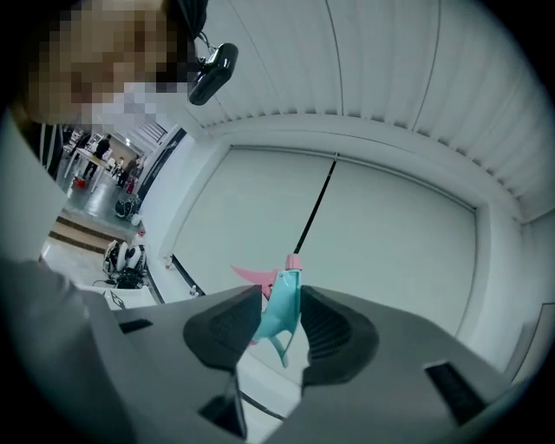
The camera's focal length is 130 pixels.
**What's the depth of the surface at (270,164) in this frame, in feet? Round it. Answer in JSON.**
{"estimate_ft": 5}

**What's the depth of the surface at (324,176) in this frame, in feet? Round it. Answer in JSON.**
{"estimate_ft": 4}

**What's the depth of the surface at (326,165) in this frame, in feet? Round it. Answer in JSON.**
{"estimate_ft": 4}

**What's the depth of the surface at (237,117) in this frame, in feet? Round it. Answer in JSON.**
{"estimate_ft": 6}

